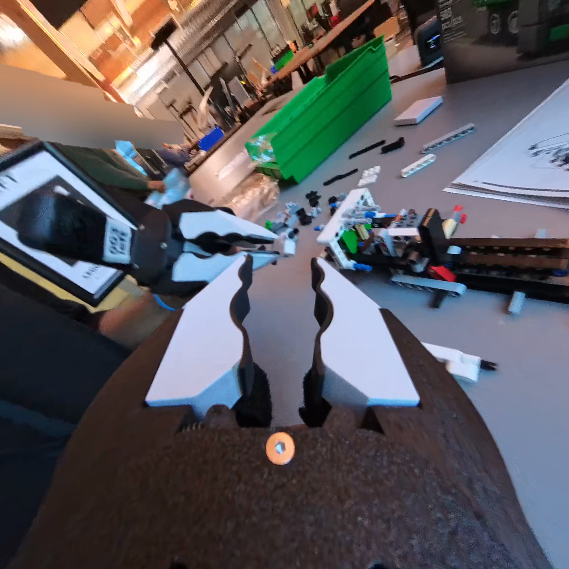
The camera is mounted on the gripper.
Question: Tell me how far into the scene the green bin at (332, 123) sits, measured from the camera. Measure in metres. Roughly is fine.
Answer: ~0.47 m

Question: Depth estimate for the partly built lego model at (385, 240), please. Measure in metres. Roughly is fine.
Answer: ~0.19 m

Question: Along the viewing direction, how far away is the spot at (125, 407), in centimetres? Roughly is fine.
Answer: ~6 cm

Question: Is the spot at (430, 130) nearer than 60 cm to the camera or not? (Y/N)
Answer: Y

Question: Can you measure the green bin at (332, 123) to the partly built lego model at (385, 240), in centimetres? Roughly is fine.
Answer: ~40 cm

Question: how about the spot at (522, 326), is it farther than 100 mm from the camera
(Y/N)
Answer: Y

